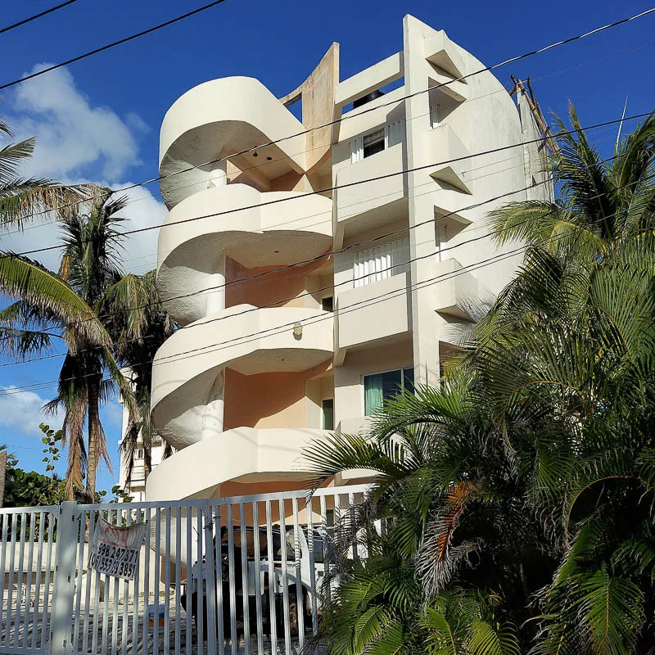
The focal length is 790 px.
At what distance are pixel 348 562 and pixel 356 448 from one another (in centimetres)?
101

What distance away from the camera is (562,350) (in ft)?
21.7

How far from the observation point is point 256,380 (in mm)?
23703

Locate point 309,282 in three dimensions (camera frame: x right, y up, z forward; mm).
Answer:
(-526, 1357, 23641)

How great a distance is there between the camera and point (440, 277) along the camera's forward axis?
18.9m

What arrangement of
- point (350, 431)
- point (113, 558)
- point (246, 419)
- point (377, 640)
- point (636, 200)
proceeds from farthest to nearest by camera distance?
point (246, 419) → point (350, 431) → point (636, 200) → point (113, 558) → point (377, 640)

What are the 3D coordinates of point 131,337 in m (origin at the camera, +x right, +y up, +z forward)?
(-6.38, -0.33, 25.77)

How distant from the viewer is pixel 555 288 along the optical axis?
24.2 feet

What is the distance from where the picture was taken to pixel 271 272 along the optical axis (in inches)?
888

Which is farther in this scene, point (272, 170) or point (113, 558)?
point (272, 170)

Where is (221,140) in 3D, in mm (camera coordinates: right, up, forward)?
(-3000, 5293, 22391)

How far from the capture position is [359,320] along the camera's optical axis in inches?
800

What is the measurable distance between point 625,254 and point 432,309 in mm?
11296

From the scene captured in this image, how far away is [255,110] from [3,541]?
1478cm

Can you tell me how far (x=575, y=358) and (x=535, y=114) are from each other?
2289cm

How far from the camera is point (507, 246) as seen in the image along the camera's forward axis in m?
21.5

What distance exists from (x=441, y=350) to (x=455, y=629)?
13.5 metres

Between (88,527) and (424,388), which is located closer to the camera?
(424,388)

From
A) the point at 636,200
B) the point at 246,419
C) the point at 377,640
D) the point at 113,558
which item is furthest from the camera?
the point at 246,419

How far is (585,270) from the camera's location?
7.65 meters

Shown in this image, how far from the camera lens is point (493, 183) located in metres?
21.9

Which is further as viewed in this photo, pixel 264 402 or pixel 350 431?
pixel 264 402

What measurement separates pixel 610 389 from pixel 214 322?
615 inches
